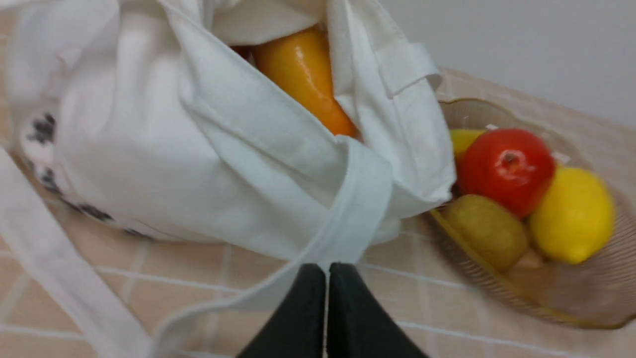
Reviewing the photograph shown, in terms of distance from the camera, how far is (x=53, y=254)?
0.235 m

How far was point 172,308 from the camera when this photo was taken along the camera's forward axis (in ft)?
0.799

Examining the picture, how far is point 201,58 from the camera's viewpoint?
6.70 inches

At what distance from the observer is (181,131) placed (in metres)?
0.184

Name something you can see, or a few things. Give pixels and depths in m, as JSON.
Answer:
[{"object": "slender orange fruit", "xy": [303, 74], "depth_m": 0.260}]

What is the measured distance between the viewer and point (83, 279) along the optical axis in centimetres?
23.3

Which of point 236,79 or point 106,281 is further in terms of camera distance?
point 106,281

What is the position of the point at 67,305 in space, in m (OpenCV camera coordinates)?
(-0.125, 0.060, 0.224)

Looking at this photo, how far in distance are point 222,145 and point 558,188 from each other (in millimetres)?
286

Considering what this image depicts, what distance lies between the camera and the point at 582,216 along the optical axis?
34.0 centimetres

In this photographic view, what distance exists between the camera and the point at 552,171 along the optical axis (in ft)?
1.146

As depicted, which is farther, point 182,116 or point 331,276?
point 182,116

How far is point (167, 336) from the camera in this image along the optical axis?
23.1 cm

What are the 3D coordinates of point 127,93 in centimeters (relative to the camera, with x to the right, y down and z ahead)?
(-7.8, -3.7, 18.4)

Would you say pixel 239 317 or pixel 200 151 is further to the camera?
pixel 239 317

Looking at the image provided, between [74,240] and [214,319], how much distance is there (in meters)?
0.087

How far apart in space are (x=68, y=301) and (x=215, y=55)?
0.147 m

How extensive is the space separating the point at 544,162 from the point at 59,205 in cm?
33.1
